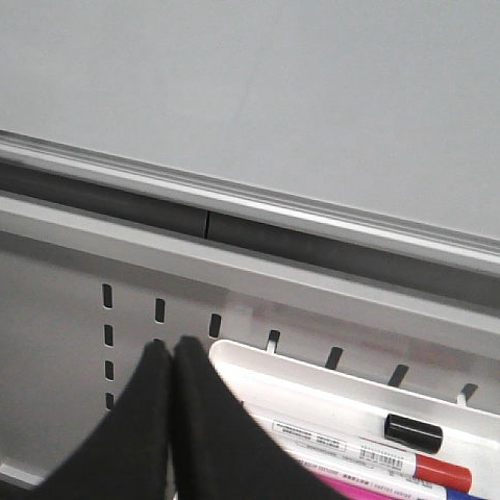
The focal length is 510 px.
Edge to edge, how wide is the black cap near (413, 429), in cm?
1.7

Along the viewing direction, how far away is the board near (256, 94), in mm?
244

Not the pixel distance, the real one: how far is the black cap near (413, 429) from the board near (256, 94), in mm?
230

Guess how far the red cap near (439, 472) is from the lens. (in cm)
30.1

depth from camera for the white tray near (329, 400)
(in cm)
34.0

